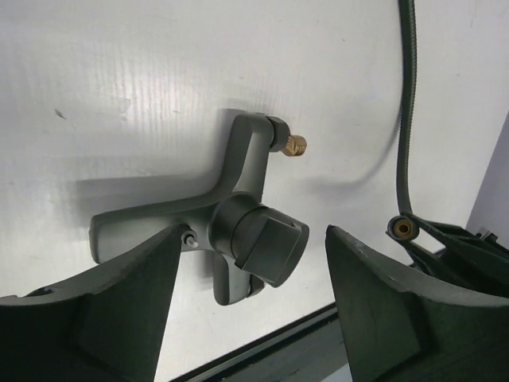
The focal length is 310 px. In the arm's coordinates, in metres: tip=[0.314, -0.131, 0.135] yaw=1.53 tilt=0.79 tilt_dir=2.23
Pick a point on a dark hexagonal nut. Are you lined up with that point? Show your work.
Dark hexagonal nut: pixel (281, 130)
Going straight down, the gripper lands at: (157, 168)
Gap right in the image ≈ 0.096 m
Gap up in the image ≈ 0.022 m
Image right, in the arm's axes = (cos(yaw), sin(yaw)) = (cos(1.53), sin(1.53)) = (0.041, 0.999)
Image up, in the arm's axes = (-sin(yaw), cos(yaw)) = (-0.999, 0.041)
Move = gap right × image right + gap up × image up = 0.096 × (0.041, 0.999) + 0.022 × (-0.999, 0.041) = (-0.018, 0.097) m
Target = tip + move = (0.314, -0.131) + (-0.018, 0.097) = (0.296, -0.034) m
Length of the move = √((-0.018)² + 0.097²) = 0.099 m
Lined up (within 0.02 m)? 0.099 ≥ 0.02, so no
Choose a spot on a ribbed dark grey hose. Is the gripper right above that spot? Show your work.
Ribbed dark grey hose: pixel (409, 51)
Going straight down, the gripper lands at: (157, 168)
Gap right in the image ≈ 0.306 m
Gap up in the image ≈ 0.088 m
Image right, in the arm's axes = (cos(yaw), sin(yaw)) = (cos(1.53), sin(1.53)) = (0.041, 0.999)
Image up, in the arm's axes = (-sin(yaw), cos(yaw)) = (-0.999, 0.041)
Move = gap right × image right + gap up × image up = 0.306 × (0.041, 0.999) + 0.088 × (-0.999, 0.041) = (-0.075, 0.309) m
Target = tip + move = (0.314, -0.131) + (-0.075, 0.309) = (0.239, 0.178) m
Length of the move = √((-0.075)² + 0.309²) = 0.318 m
Lined up (within 0.02 m)? 0.318 ≥ 0.02, so no
